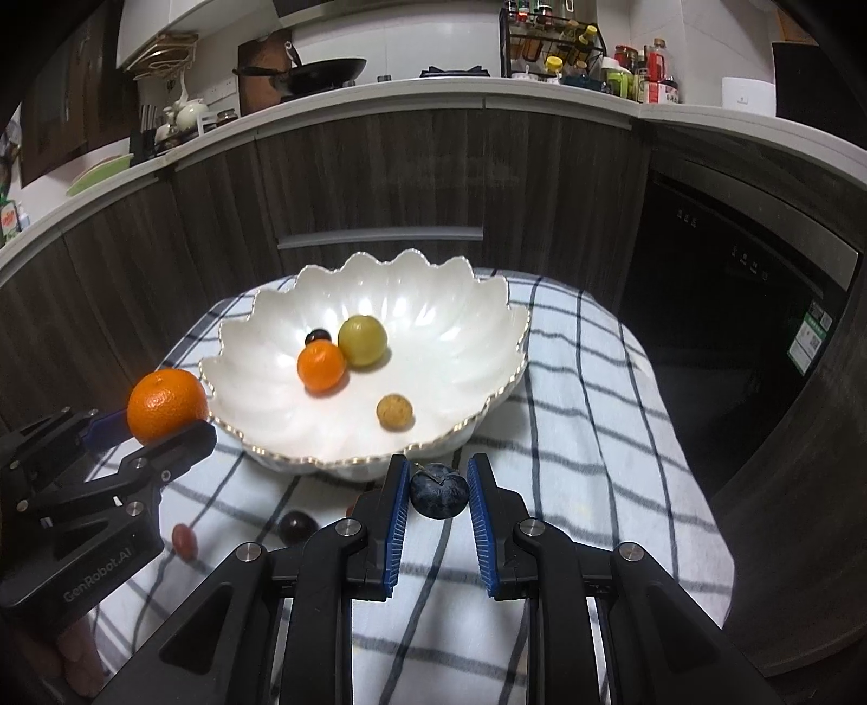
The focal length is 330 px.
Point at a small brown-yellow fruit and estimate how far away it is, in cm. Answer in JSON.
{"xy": [393, 410], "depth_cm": 24.3}
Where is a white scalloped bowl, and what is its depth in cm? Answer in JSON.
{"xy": [455, 334], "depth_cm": 32.6}
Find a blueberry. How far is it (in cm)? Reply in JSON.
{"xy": [438, 488], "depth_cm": 10.8}
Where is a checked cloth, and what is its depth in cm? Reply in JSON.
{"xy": [582, 439], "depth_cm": 23.6}
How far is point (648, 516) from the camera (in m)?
0.180
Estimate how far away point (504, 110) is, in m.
0.562
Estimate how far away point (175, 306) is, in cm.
82.1
